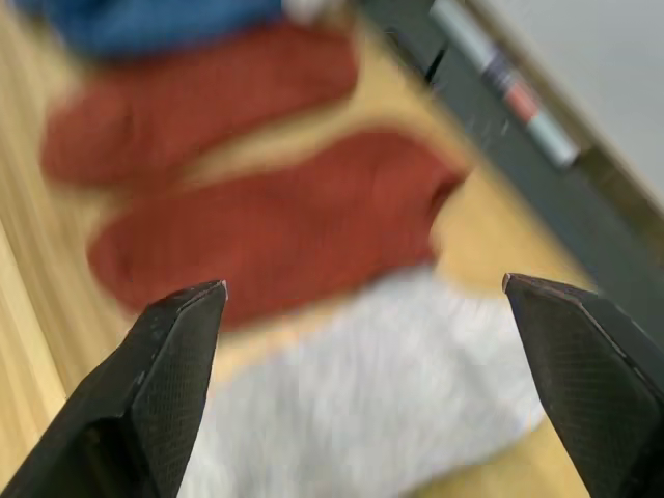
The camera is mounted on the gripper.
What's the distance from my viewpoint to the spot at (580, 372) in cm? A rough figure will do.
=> 7
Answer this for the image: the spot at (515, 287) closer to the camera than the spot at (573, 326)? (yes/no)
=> No.
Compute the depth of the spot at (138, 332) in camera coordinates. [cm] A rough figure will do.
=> 7
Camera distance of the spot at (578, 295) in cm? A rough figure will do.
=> 8
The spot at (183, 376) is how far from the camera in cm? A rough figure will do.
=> 8
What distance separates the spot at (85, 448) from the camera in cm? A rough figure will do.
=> 6
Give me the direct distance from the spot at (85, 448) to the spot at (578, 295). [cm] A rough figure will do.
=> 9
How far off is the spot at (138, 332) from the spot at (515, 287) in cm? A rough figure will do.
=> 9
